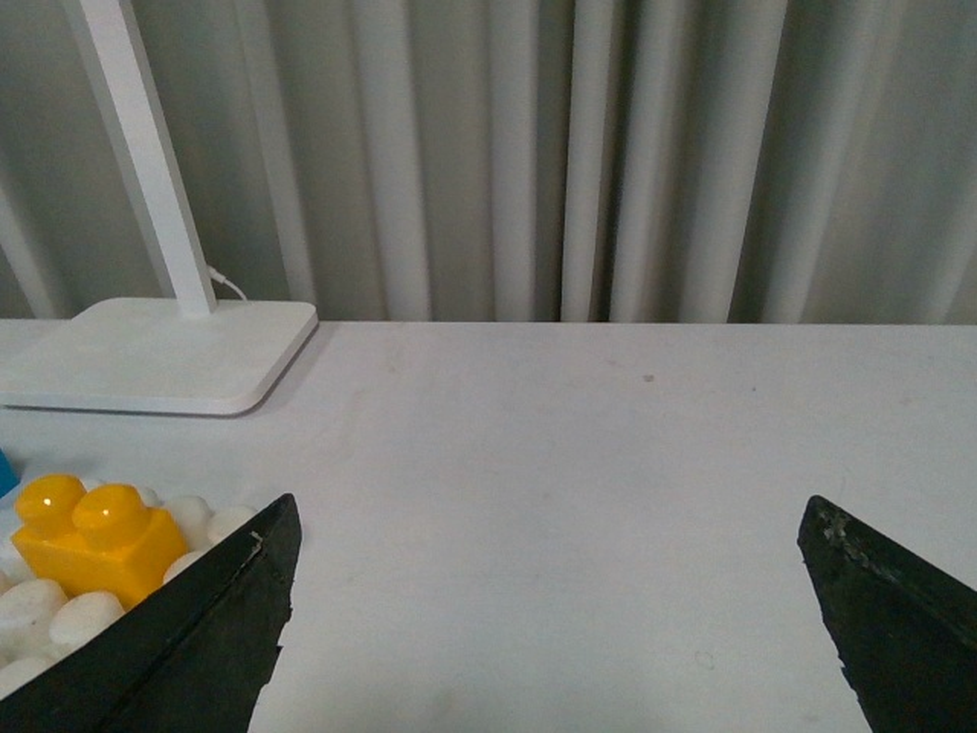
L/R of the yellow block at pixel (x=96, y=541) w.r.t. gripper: left
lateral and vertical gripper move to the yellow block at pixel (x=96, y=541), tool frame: left: 17.4 centimetres / down: 11.9 centimetres
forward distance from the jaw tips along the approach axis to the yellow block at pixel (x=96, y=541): 10.8 centimetres
